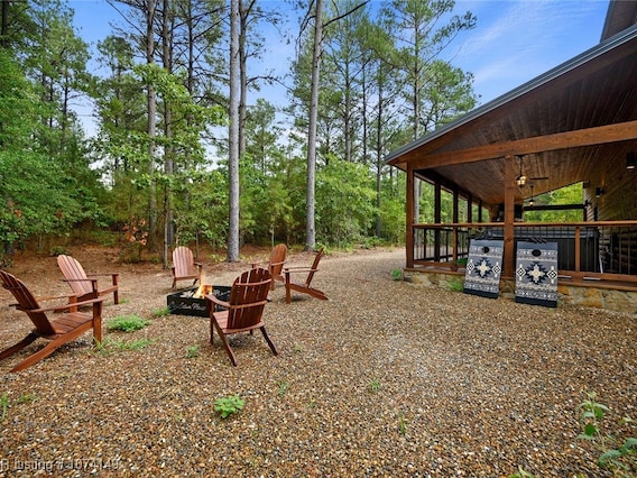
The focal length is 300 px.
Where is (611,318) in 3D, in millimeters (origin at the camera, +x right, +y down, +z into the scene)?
(3743, 1013, 3994)

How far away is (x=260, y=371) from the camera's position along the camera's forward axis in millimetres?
2505

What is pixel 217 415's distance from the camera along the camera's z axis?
1.91 m

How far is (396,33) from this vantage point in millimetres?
13686

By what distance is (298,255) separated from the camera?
10.5 meters

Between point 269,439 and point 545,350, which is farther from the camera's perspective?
point 545,350

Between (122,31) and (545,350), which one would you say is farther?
(122,31)

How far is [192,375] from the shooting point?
2.39 m

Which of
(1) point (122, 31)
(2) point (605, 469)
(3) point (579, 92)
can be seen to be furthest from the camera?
(1) point (122, 31)

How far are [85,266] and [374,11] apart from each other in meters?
15.8

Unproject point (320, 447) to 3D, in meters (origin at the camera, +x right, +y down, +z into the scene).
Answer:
(0.00, 1.20, 1.71)

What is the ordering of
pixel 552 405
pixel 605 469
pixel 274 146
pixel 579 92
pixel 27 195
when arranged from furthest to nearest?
pixel 274 146, pixel 27 195, pixel 579 92, pixel 552 405, pixel 605 469

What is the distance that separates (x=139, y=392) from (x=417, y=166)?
19.2 feet

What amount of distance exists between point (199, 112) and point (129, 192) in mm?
3373

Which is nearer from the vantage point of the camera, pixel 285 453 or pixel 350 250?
pixel 285 453

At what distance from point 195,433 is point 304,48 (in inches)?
630

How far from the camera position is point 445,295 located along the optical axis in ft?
17.1

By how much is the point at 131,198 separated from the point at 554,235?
1125 cm

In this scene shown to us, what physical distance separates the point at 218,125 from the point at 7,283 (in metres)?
6.14

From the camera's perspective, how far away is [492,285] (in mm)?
5095

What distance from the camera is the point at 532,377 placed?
254 cm

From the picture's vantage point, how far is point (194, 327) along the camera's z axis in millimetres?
3533

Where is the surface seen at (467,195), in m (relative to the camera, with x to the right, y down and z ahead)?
(5.20, -1.52, 10.72)
